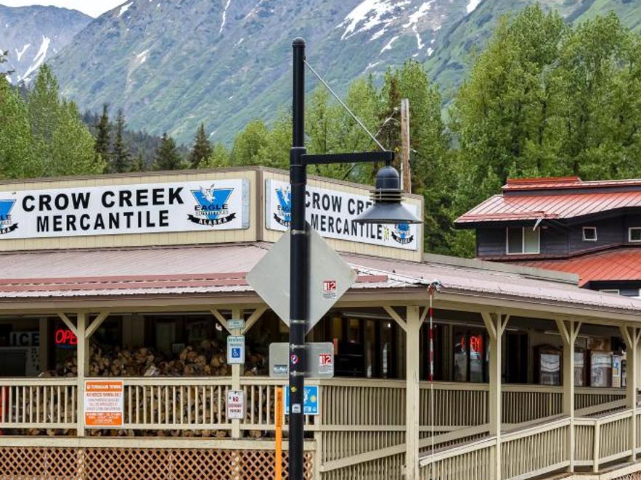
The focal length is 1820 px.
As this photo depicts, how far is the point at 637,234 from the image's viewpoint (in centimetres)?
6545

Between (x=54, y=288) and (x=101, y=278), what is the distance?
31.6 inches

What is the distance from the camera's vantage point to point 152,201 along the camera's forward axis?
32.1 m

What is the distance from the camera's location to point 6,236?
1325 inches

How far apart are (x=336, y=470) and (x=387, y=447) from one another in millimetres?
1593

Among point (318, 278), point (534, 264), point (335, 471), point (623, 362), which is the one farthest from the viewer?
point (534, 264)

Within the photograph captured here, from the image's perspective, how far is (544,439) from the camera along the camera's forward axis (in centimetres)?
3101

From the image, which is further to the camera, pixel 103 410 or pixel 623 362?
pixel 623 362

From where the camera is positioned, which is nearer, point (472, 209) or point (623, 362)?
point (623, 362)

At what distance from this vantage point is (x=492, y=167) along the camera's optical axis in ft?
257

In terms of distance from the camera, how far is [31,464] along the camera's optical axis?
30.2 m

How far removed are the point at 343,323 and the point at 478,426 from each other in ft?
10.3

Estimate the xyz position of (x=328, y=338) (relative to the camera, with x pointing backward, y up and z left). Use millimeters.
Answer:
(-31520, -1708, -134)

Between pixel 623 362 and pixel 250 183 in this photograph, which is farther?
pixel 623 362

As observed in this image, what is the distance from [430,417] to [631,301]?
590 cm

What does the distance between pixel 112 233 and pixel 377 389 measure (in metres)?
6.01

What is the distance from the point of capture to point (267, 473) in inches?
1119

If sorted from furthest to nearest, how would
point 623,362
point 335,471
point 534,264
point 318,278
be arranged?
point 534,264, point 623,362, point 335,471, point 318,278

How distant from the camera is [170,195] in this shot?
31918mm

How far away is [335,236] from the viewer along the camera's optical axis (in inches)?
1282

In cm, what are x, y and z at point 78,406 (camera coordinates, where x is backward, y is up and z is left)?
(-2976, -274, 396)

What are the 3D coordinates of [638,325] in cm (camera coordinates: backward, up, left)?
(-3465, -161, -594)

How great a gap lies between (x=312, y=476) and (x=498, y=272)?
38.6 feet
